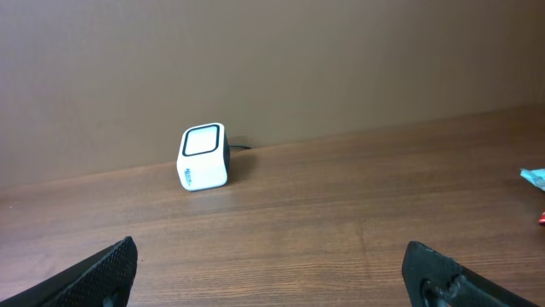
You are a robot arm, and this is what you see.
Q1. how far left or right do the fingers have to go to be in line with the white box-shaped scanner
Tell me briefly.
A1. From here, 4.9 in left.

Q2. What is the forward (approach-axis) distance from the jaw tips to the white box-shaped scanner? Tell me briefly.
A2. Estimated 15.2 in.

